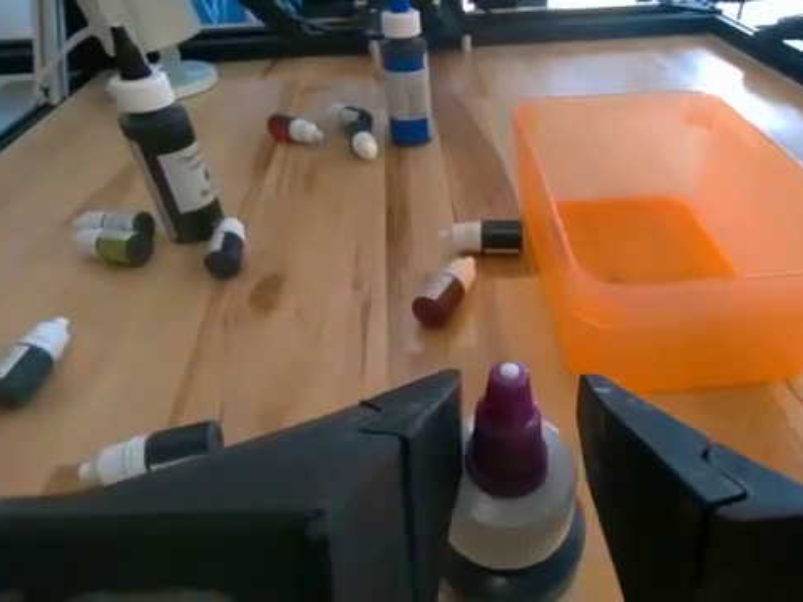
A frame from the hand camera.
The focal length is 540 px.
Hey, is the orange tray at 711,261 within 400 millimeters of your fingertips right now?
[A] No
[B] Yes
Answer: [B]
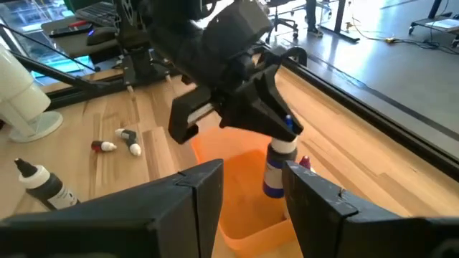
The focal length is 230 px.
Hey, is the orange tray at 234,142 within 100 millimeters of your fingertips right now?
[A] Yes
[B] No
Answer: [B]
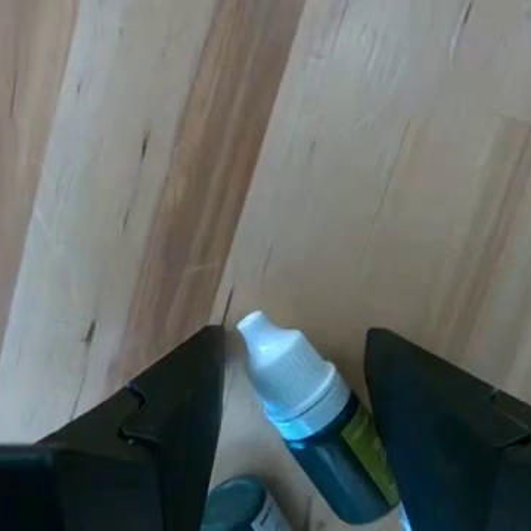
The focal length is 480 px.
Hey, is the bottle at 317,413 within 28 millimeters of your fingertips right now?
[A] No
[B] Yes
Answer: [B]
